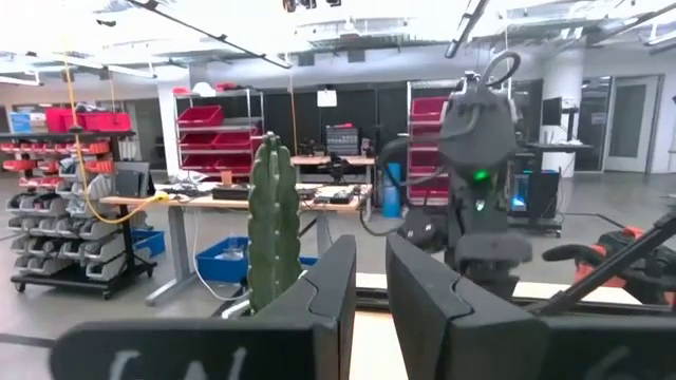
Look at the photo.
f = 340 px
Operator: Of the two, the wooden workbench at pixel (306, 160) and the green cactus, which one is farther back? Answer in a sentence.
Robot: From the camera's viewpoint, the farther of the wooden workbench at pixel (306, 160) and the green cactus is the wooden workbench.
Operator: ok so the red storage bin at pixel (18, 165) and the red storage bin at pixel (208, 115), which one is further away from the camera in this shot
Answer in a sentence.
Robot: Seen from the camera, of the red storage bin at pixel (18, 165) and the red storage bin at pixel (208, 115) the further one is the red storage bin at pixel (208, 115).
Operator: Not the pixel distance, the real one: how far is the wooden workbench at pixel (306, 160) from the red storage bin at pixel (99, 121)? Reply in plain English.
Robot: Straight-line distance, the wooden workbench at pixel (306, 160) to the red storage bin at pixel (99, 121): 2.478 meters.
